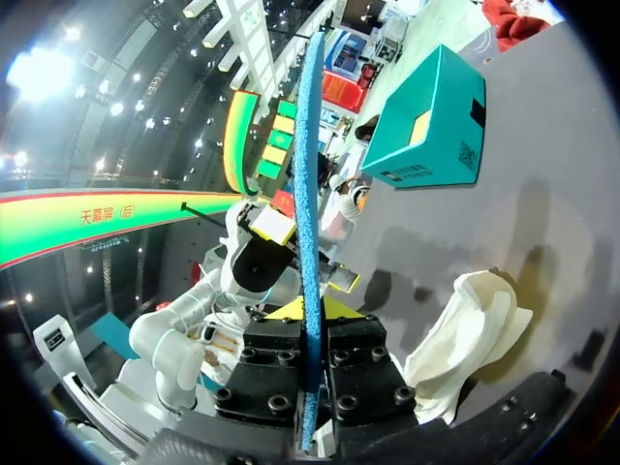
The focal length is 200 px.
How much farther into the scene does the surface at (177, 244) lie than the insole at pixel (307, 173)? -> 6.53 m
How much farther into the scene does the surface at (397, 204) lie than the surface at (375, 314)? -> 0.13 m
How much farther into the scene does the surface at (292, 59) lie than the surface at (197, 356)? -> 6.48 m
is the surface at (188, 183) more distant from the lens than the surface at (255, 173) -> No
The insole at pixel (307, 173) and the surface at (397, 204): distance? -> 0.58 m
